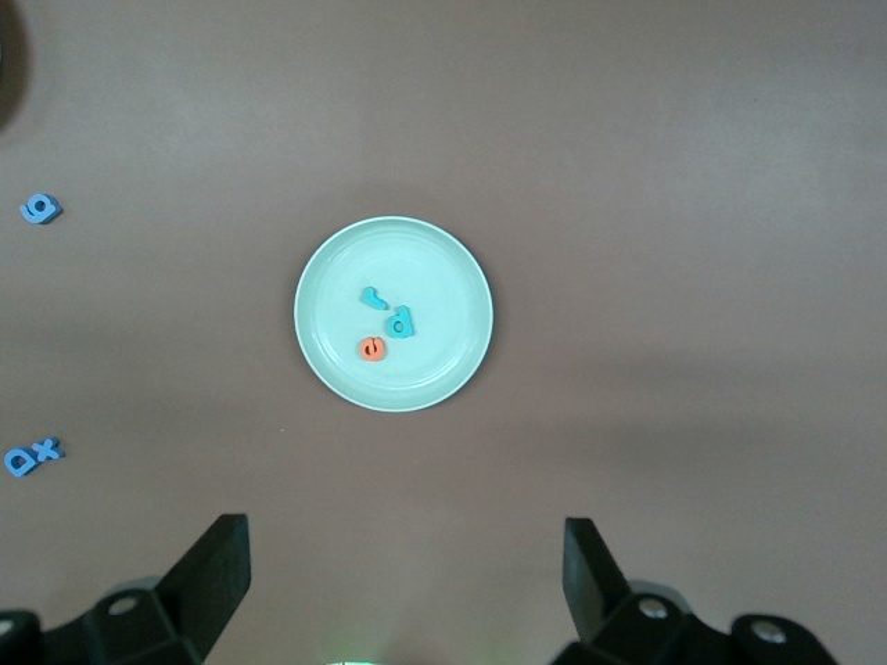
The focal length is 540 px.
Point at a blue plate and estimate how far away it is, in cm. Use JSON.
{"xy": [430, 284], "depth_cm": 55.0}
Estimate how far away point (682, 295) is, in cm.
55.4
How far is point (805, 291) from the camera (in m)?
0.552
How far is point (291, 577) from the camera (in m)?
0.628
